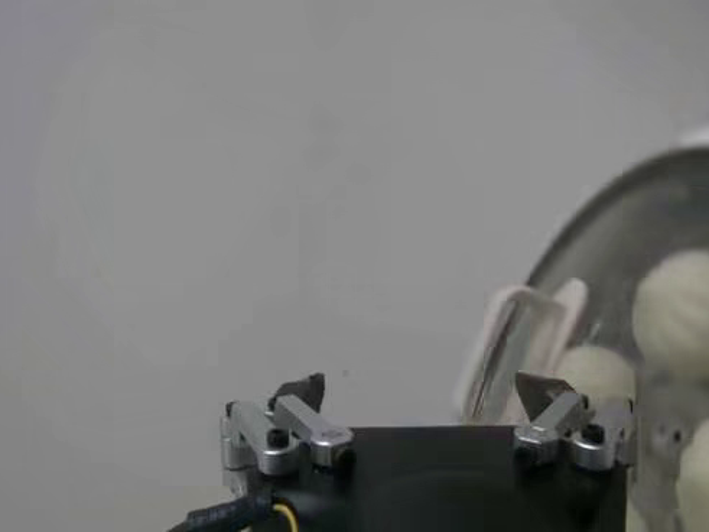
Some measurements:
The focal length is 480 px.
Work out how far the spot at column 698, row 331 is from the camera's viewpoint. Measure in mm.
255
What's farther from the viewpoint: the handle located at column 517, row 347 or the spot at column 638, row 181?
handle located at column 517, row 347
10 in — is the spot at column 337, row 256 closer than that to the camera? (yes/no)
no
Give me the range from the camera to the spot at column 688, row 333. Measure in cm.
25.8
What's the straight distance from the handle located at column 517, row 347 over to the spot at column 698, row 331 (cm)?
13.7
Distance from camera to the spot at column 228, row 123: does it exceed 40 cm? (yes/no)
yes
